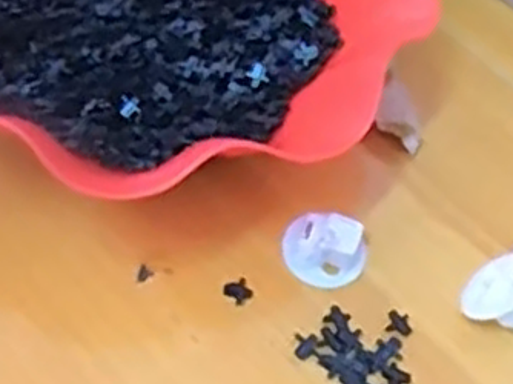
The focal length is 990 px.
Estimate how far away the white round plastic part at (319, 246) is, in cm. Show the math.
Edges: (281, 251), (367, 251)
Actual size ≈ 3.3 cm
Size in pixels = 367 - 281 = 86 px
Distance from the camera = focal length · actual size / size in pixels = 990 · 3.3 / 86 = 38.0 cm
